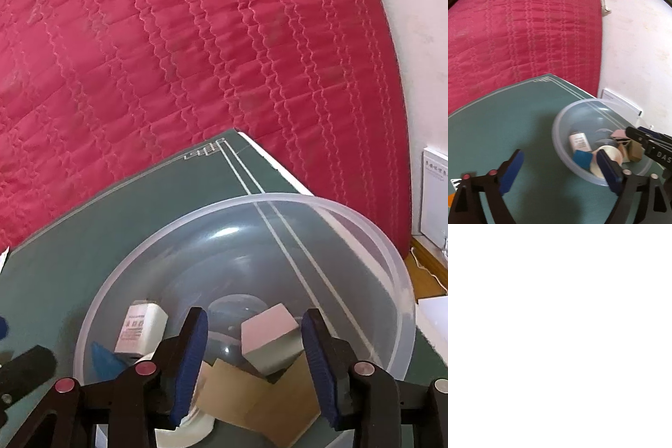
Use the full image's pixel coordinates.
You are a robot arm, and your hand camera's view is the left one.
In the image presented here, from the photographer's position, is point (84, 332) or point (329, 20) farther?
point (329, 20)

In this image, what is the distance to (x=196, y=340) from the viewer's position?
9.5cm

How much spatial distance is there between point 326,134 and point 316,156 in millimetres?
64

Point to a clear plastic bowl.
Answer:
(388, 252)

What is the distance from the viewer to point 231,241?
245 mm

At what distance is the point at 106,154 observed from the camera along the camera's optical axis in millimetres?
578

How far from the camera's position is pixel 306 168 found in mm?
667

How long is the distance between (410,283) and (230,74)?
1.839 feet

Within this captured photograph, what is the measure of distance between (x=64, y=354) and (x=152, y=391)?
21.9cm

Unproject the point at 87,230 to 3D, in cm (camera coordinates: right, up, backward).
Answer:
(-23.0, -0.8, -43.3)

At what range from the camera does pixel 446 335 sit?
2.009 ft

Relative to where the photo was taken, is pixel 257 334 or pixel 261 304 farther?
pixel 261 304

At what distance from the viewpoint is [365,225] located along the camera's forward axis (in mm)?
164

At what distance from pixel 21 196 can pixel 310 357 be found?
732 mm

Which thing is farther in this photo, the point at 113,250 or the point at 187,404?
the point at 113,250

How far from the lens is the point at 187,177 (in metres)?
0.437

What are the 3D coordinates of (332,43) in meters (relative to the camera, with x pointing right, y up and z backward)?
(0.241, 0.437, -0.527)

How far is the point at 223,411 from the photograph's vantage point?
0.119 meters
